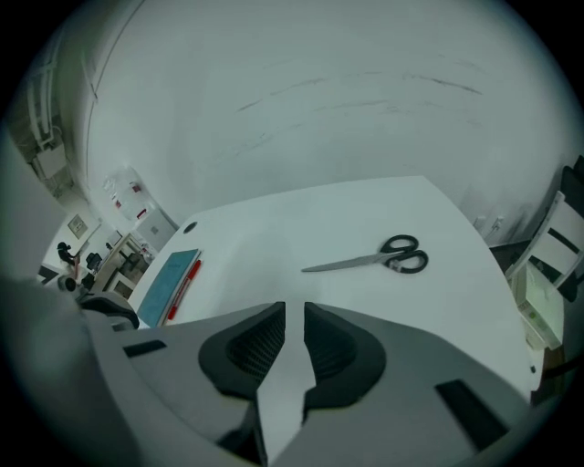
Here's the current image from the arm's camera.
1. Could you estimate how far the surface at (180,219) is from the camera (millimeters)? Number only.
1016
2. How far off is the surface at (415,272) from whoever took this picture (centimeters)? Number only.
14.7
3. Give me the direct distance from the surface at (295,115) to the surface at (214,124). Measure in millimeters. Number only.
358
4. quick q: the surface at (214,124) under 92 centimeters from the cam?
Yes
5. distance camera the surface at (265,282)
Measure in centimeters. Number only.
21.2
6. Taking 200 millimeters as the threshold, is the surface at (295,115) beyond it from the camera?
Yes
